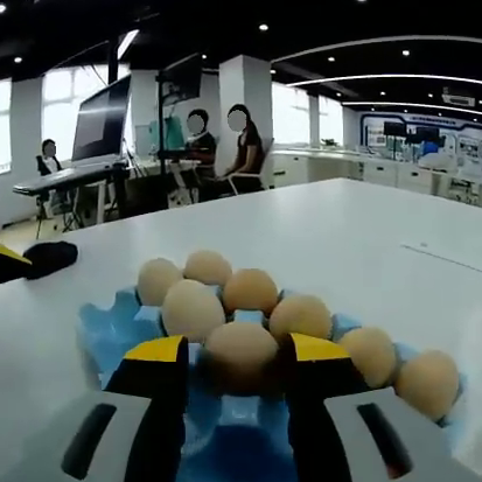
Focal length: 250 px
Tell me if the brown egg at column 249, row 288 would slide into a 2 centimeters opening without touching the sides. Return a boolean.
Answer: False
Between the blue egg tray and the brown egg at column 249, row 288, which is nearer the lens?
Answer: blue egg tray
